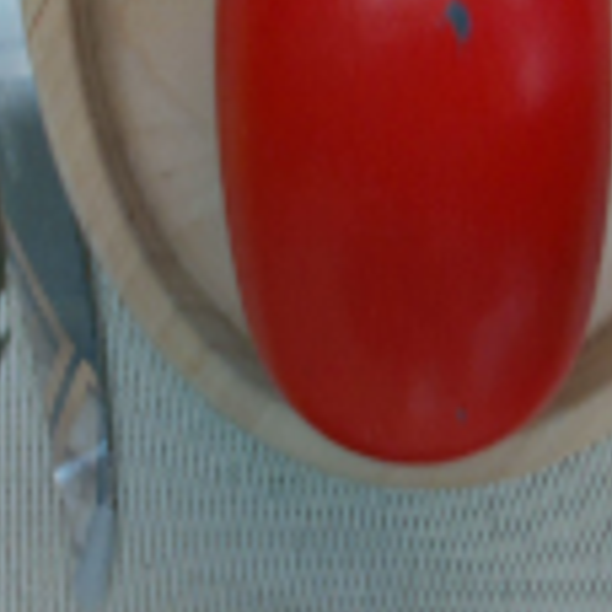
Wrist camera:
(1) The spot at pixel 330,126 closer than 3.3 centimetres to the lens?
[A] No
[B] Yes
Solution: A
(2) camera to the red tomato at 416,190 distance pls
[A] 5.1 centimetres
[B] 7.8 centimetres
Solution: B
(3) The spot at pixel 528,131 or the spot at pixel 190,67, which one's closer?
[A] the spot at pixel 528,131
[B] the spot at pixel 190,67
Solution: A
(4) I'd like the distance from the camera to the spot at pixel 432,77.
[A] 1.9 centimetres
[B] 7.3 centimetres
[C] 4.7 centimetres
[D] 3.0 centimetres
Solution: B
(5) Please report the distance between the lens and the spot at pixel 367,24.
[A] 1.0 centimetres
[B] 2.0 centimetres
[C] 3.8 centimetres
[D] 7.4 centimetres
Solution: D
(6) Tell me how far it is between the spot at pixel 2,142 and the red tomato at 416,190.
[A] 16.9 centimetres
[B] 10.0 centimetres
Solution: B
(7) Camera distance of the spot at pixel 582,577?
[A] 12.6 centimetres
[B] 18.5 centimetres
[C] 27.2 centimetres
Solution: B
